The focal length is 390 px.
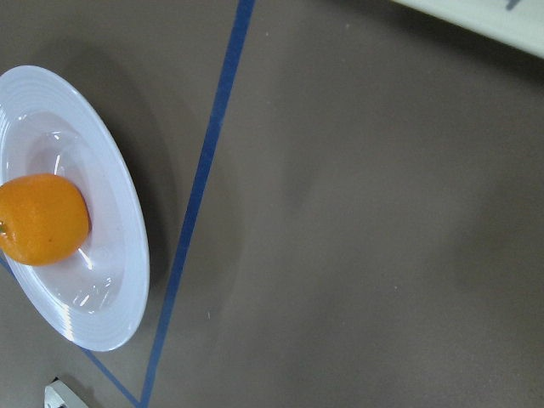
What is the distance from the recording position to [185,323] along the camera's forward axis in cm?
30.1

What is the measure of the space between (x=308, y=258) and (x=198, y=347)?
5.29 inches

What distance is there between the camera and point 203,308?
285mm

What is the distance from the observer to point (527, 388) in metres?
0.176

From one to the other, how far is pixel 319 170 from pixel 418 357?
10.9 cm

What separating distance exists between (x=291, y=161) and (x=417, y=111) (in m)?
0.070

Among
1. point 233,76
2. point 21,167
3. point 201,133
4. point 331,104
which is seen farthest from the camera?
point 21,167

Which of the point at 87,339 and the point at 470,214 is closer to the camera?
the point at 470,214

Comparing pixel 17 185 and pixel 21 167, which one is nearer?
pixel 17 185

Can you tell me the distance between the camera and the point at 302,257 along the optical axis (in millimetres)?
226

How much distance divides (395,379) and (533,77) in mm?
160

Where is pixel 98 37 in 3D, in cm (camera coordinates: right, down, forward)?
(-12.2, -11.6, 27.4)

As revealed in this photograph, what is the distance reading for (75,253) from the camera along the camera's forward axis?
0.344 m

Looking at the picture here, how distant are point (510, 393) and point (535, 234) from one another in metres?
0.079

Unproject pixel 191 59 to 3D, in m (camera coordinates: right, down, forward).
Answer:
(-0.048, -0.085, 0.233)

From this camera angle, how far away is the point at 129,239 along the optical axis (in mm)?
256

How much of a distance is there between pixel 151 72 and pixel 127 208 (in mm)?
89

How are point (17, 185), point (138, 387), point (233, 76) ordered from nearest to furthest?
point (233, 76), point (17, 185), point (138, 387)

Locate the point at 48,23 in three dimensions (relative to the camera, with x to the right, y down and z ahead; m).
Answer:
(-0.174, -0.139, 0.303)

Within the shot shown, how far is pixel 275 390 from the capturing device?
0.266 metres

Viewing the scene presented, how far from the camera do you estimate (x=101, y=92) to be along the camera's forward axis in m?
0.287

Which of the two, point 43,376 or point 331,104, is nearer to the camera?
point 331,104

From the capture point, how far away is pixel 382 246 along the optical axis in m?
0.197
